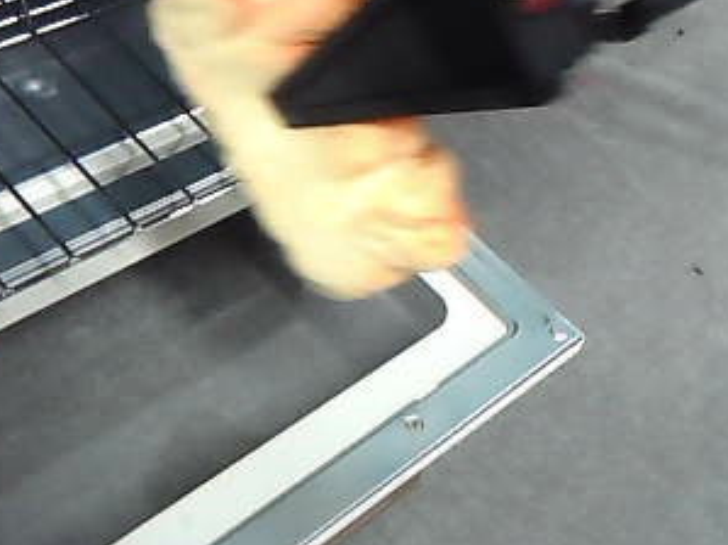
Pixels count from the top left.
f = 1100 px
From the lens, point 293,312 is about 0.475 m away.
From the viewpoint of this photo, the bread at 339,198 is 0.309 m away.
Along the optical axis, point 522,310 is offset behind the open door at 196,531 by 0.082 m.
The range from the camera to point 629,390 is 0.479 m.
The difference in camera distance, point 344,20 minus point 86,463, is -0.129 m.
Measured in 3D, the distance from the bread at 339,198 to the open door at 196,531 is 0.124 m.
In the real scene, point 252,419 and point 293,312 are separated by 0.056 m, point to point.
